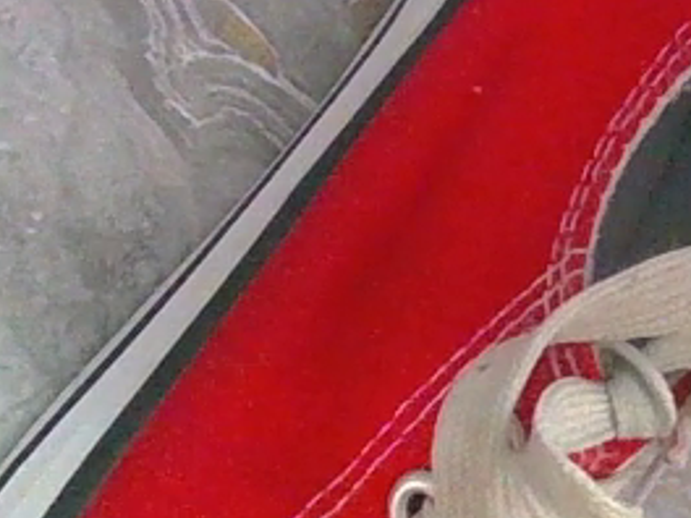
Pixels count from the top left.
Input: Guess how far the red shoe at pixel x=446, y=187 is from the lens. [cm]
Output: ~13.7 cm
Input: Which one is more in the foreground, the point at x=679, y=500 or the point at x=304, y=412?
Output: The point at x=304, y=412
Input: The knot at pixel x=605, y=409 from the point at x=375, y=325, distance, in cm?
Output: ~3.1 cm
Input: From where the camera stands, is the point at x=344, y=64 or the knot at pixel x=605, y=409 closer?
Output: The knot at pixel x=605, y=409
